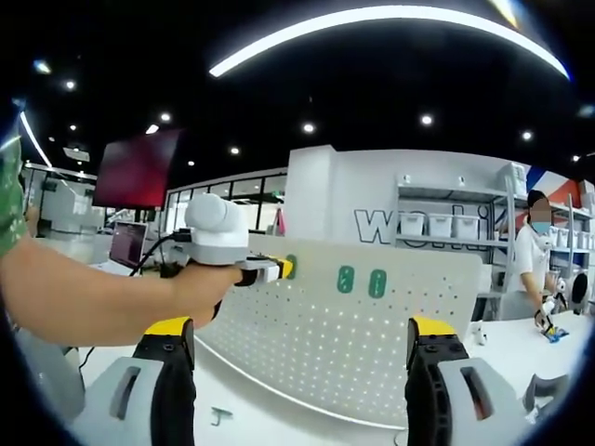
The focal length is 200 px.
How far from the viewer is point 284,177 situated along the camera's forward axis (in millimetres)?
3959

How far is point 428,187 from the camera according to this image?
1.778m

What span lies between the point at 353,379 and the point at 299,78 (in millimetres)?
2880

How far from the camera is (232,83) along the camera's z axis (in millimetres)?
2114

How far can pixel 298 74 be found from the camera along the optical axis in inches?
77.05

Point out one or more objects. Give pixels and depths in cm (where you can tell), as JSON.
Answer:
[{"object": "small loose hook", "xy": [218, 416]}, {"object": "plate", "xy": [353, 344], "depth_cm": 28.0}, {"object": "green hook", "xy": [293, 263]}, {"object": "person", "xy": [532, 265]}]

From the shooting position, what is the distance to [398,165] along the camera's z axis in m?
2.489

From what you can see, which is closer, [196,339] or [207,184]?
[196,339]

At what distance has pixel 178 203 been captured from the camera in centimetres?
541.5

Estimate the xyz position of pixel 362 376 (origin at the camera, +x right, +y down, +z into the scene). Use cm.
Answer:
(10.8, 25.9, 26.3)

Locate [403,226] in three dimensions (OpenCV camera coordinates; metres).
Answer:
(1.116, -0.041, 1.922)

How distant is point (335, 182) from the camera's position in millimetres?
2914

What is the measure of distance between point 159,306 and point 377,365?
327mm

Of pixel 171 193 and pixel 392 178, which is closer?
pixel 392 178

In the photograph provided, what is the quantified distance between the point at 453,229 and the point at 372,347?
2063mm

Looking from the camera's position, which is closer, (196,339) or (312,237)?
(196,339)

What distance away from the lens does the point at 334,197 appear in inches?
115.04

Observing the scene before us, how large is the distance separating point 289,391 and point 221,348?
228 millimetres
